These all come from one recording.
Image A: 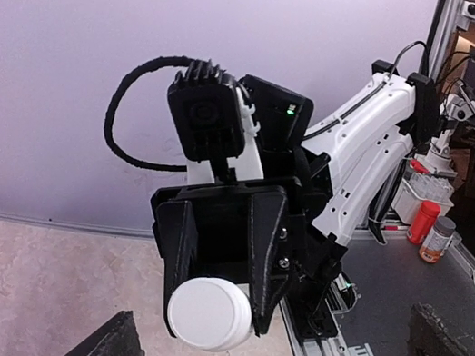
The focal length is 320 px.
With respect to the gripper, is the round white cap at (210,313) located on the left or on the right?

left

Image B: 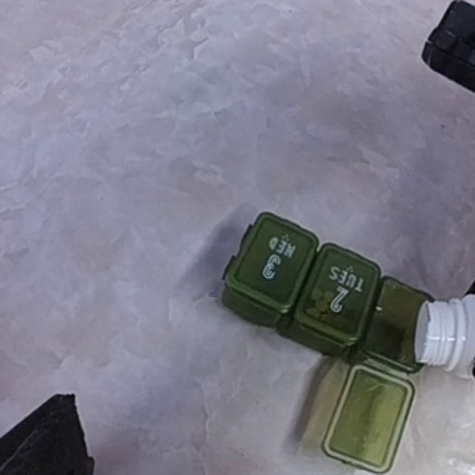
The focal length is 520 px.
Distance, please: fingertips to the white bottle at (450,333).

~10.4 cm

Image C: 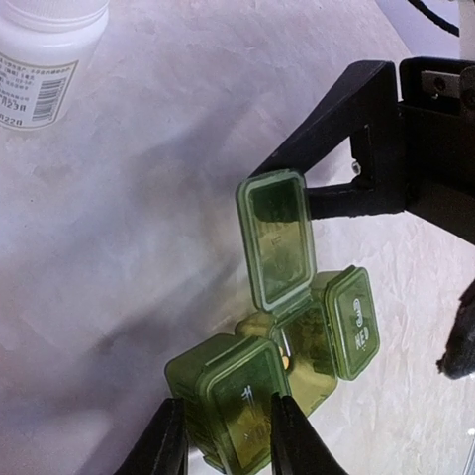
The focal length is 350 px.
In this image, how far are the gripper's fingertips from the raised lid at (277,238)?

~5.4 cm

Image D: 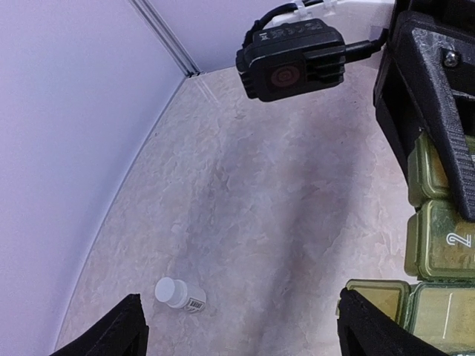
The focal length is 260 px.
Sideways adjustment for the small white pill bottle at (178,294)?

left by 6.4 cm

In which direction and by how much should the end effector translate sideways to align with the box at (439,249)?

right by 6.6 cm

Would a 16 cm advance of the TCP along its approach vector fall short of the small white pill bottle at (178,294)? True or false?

false

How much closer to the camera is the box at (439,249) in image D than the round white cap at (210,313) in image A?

4.1 cm

